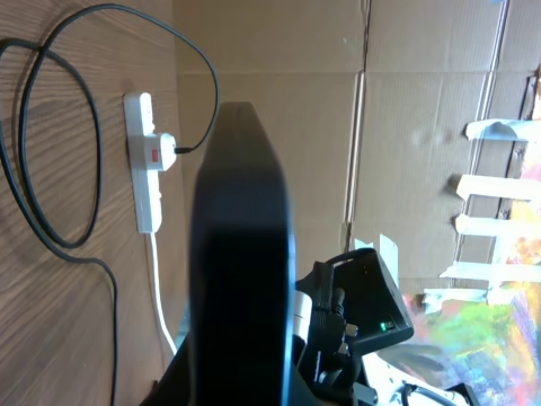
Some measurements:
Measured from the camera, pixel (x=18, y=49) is 9.9 in away.
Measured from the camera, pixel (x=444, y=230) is 40.7 in away.
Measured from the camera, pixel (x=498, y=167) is 38.8 in away.
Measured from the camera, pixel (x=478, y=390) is 48.4 in away.
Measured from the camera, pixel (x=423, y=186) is 39.0 in away.
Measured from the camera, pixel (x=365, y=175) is 38.2 in away.
